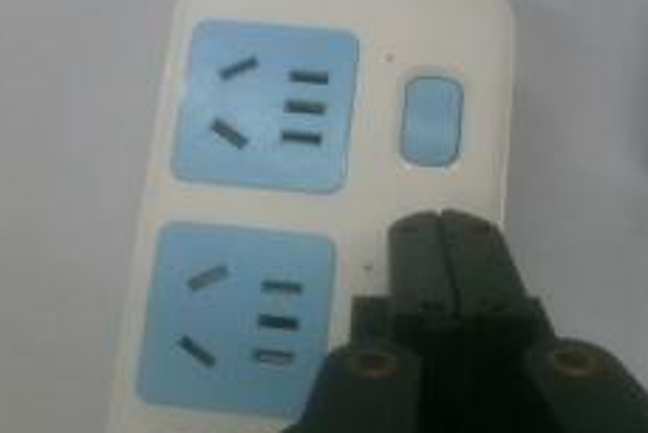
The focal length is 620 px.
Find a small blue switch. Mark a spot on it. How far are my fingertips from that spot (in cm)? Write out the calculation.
Where the fingertips would meet: pixel (432, 256), depth ≈ 11.2 cm
Small blue switch: pixel (431, 114), depth ≈ 12.2 cm
Ahead = object depth - fingertip depth = 12.2 - 11.2 = 1.0 cm
Right of the fingertips ≈ 0.1 cm
Down from the fingertips ≈ -2.7 cm
Total distance = √(ahead² + right² + down²) = √(1.0² + 0.1² + (-2.7)²) = 2.9 cm
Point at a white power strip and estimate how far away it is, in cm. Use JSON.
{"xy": [332, 120], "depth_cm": 12.2}
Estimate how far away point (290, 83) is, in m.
0.123
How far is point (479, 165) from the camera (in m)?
0.121
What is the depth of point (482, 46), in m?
0.125
